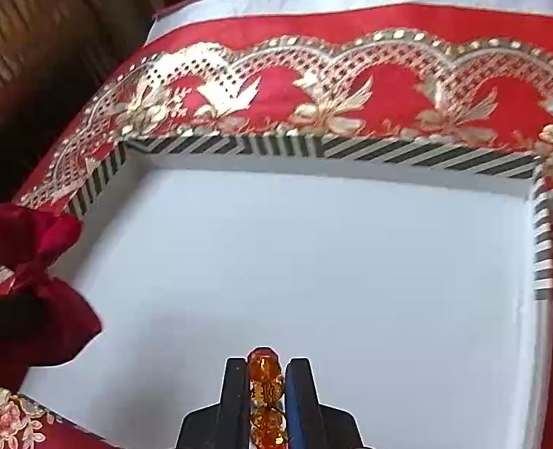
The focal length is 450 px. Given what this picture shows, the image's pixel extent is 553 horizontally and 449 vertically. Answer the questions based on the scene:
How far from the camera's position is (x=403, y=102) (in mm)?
359

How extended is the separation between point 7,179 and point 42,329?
45.5 centimetres

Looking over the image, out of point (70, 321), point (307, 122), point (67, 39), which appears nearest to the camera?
point (70, 321)

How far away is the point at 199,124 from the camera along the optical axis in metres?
0.426

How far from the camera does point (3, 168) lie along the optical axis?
1.797 ft

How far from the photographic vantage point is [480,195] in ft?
0.912

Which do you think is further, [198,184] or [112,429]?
[198,184]

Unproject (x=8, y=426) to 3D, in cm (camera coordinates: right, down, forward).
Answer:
(-18.6, 13.7, 24.7)

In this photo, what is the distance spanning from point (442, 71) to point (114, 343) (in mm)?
333

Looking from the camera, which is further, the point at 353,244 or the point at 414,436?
the point at 353,244

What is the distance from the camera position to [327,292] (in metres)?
0.259

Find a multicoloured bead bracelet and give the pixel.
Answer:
(268, 420)

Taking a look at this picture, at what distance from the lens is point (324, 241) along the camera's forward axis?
0.286m

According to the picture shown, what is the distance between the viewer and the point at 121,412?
236 mm

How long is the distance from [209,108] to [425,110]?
8.12 inches

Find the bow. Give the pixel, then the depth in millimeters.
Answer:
(36, 289), 214 millimeters

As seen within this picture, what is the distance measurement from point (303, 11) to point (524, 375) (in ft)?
1.314

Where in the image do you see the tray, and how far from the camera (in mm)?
(327, 268), 271 mm

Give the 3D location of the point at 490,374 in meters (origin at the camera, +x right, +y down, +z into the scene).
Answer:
(0.110, 0.074, 0.200)

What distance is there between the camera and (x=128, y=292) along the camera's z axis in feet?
0.981
